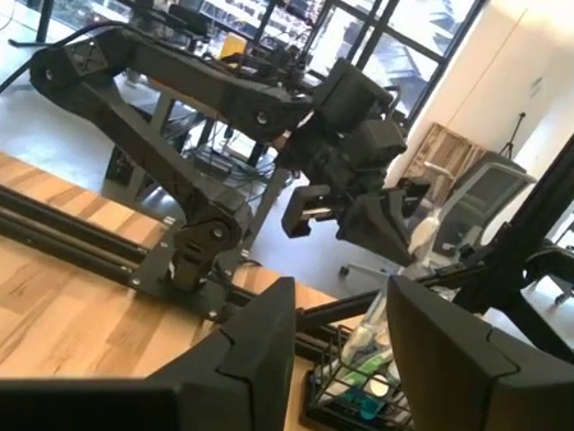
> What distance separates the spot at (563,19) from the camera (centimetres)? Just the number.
347
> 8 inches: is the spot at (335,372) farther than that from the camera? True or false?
true
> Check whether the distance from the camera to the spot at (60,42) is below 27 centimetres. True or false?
false
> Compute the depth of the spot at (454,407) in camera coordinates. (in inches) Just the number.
3
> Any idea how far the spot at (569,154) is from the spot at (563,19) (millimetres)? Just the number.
4016
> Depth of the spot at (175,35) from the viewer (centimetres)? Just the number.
352
